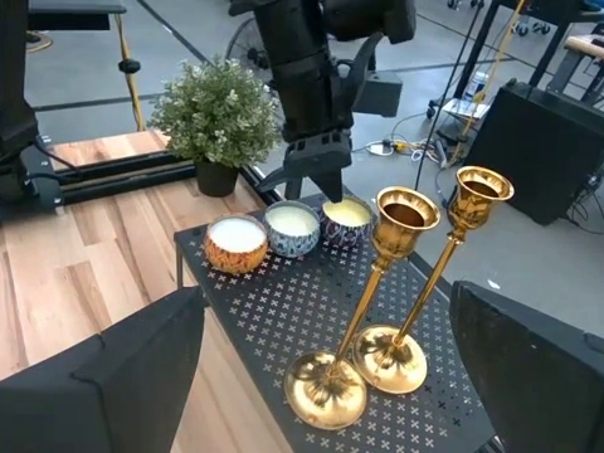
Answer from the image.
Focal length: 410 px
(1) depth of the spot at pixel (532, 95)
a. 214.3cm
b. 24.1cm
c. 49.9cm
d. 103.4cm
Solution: a
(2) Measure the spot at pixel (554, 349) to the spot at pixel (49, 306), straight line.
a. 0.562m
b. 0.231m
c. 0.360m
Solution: a
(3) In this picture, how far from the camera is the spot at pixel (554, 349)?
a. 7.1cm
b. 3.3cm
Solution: a
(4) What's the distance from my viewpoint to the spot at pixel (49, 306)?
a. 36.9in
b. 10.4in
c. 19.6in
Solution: c
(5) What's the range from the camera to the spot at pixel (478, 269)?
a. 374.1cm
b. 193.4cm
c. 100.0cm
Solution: b
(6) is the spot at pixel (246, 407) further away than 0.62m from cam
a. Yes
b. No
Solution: b
